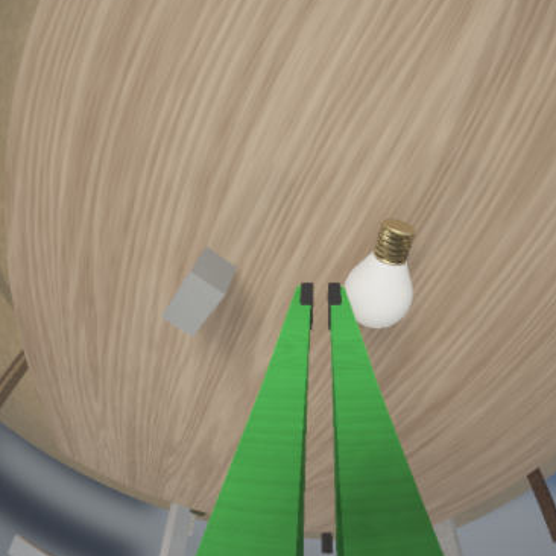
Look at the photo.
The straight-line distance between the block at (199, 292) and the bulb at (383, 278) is 0.089 m.
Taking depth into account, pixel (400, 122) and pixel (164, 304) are 0.173 m apart.
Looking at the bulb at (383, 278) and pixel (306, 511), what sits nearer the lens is the bulb at (383, 278).
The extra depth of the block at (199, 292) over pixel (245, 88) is 0.030 m.
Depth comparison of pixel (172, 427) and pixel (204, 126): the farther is pixel (172, 427).
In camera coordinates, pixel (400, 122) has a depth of 0.127 m.
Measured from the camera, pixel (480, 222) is 0.148 m away.
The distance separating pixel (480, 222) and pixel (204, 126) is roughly 0.154 m.
